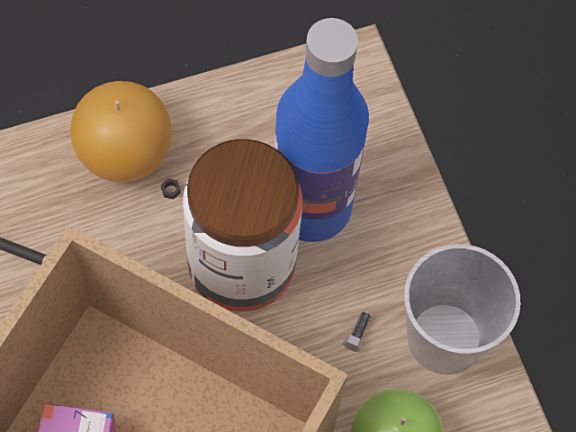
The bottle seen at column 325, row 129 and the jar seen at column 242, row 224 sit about 8 centimetres from each other.
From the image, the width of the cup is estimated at 8 centimetres.
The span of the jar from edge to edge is 7 centimetres.
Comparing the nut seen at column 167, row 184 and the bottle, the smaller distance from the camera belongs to the bottle.
